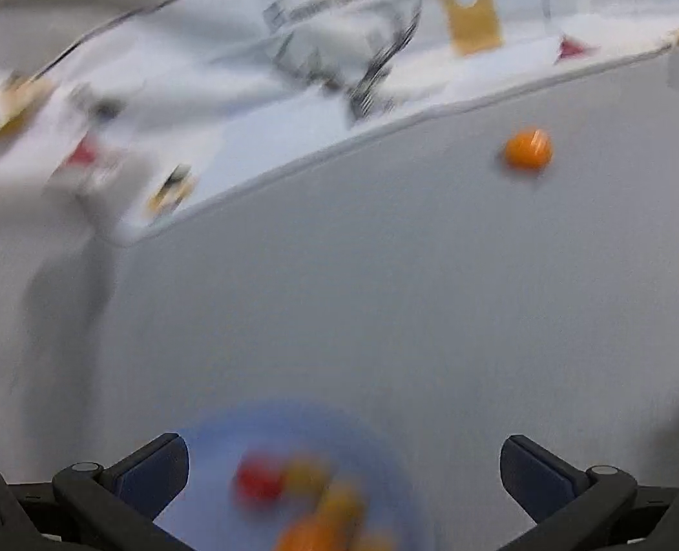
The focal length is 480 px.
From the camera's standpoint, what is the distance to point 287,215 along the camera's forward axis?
0.43 meters

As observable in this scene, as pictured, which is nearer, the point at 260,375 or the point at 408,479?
the point at 408,479

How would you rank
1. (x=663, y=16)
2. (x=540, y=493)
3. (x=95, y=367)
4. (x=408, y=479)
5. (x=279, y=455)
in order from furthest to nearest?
(x=663, y=16) → (x=95, y=367) → (x=279, y=455) → (x=408, y=479) → (x=540, y=493)

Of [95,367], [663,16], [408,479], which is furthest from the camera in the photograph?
[663,16]

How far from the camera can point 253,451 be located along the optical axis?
11.09 inches

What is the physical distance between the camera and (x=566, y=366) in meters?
0.28

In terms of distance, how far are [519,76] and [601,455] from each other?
385 mm

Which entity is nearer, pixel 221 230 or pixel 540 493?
pixel 540 493

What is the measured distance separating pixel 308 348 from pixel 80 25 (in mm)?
436

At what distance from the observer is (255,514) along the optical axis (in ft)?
0.85

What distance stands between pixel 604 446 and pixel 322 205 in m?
0.30

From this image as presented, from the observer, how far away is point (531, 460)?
115 millimetres

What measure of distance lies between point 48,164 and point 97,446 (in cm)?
25.1

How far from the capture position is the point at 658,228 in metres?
0.32

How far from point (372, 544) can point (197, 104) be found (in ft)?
1.56

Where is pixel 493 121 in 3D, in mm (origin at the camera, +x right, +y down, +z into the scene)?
(147, -151, 432)

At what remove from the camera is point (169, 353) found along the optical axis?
363 millimetres

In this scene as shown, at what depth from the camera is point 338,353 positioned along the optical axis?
32.9 centimetres

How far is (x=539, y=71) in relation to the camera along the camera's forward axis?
0.45 metres

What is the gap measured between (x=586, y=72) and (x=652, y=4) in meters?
0.20

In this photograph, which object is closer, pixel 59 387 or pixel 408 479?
pixel 408 479

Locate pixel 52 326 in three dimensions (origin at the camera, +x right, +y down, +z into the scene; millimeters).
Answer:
(-220, 34, 319)

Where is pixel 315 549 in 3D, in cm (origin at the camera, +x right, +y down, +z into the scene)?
(-1.3, 13.9, 21.6)
